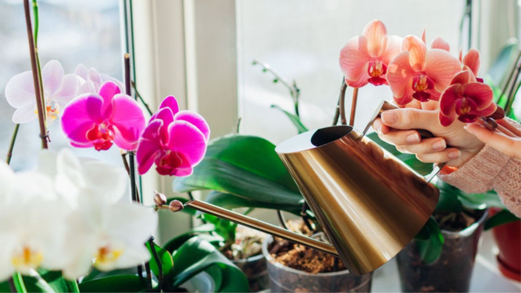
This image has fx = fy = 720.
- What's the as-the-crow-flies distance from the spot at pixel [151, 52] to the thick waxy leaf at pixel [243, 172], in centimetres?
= 22.5
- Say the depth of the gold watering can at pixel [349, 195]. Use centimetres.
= 65.5
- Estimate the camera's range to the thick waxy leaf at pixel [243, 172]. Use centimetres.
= 87.5
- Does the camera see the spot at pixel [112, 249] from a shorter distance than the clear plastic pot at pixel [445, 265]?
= Yes
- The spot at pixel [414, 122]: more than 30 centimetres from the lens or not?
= Yes
